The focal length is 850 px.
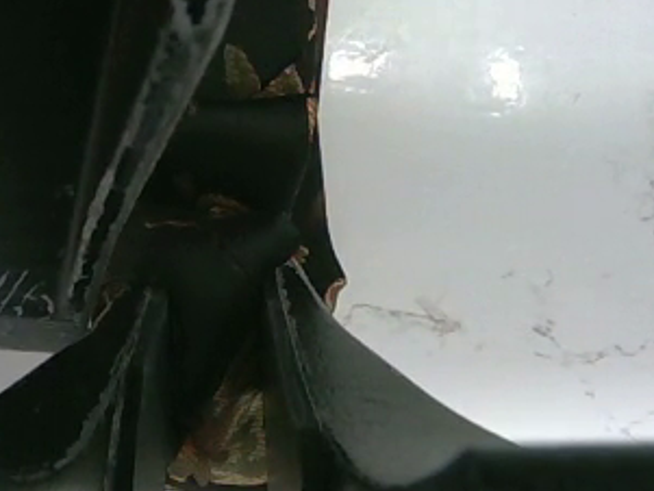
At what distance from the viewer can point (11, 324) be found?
105mm

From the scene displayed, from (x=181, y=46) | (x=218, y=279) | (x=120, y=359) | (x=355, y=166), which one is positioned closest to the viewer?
(x=181, y=46)

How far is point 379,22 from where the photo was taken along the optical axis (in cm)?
14.7

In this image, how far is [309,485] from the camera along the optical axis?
3.49 inches

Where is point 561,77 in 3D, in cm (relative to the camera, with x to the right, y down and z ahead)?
(4.1, -3.0, 15.5)

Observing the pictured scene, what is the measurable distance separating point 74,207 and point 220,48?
2.48 inches

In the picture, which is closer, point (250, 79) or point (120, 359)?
point (120, 359)

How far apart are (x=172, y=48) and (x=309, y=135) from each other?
0.091 meters

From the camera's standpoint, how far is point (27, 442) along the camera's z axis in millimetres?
71

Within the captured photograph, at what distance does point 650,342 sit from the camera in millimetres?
177

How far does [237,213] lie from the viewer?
14.3 cm

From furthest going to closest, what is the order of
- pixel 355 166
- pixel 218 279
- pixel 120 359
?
pixel 355 166 > pixel 218 279 > pixel 120 359

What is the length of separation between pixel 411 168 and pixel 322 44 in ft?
0.093

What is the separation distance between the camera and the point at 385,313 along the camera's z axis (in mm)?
168

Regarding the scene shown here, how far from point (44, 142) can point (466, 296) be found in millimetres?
108

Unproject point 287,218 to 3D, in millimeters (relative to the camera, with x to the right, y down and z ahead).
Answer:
(-7, -5, 147)

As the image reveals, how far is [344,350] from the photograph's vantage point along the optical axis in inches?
3.97

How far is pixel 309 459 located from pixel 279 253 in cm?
5.8

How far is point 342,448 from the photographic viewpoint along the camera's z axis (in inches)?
2.94

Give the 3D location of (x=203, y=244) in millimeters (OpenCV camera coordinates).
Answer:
(-20, 0, 135)

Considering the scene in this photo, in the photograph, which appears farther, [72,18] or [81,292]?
[81,292]

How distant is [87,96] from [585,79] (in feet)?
0.356
